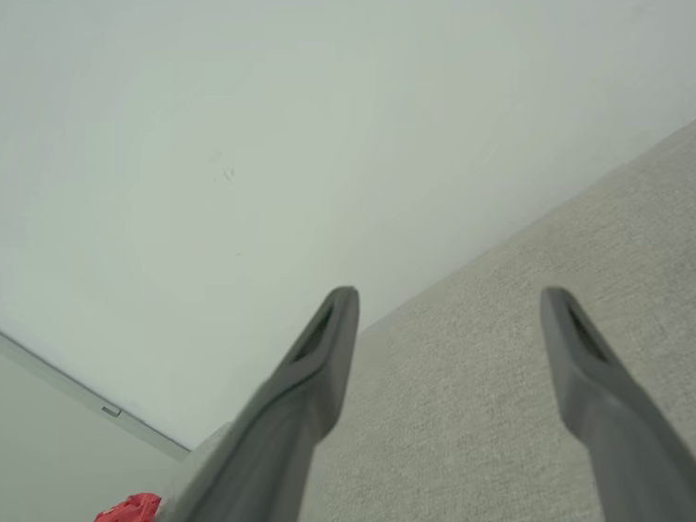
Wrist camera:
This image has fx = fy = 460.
**What's the camera depth reading for the spot at (165, 36), in mm? Number only.**
638

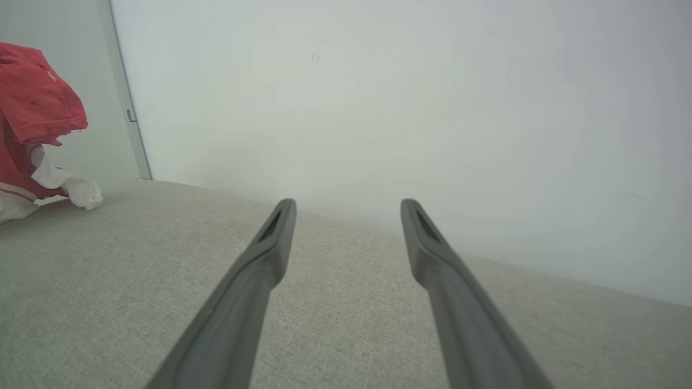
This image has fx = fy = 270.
**What's the camera depth reading for the spot at (548, 244), in mm? Number only.**
448

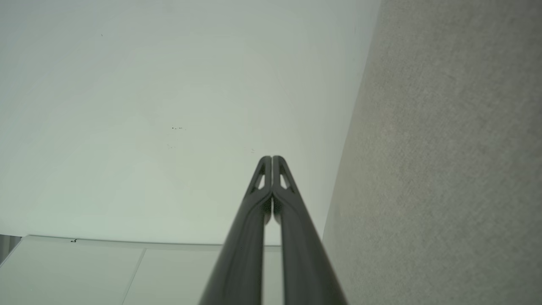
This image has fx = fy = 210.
**What's the camera depth reading for the spot at (295, 110), in mm? Number only.**
631

